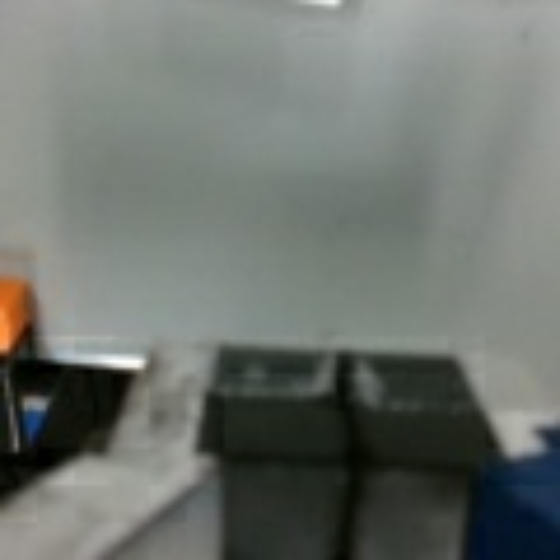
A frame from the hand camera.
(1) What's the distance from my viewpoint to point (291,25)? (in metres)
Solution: It's about 0.164 metres away.
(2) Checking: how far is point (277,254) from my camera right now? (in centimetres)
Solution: Point (277,254) sits about 19.4 centimetres away.
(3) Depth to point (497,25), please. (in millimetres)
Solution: It's about 164 millimetres away.
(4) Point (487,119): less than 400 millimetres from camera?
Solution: Yes
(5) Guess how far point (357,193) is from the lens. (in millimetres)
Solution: Estimated at 184 millimetres.
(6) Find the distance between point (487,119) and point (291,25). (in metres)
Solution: I'd say 0.052 metres.
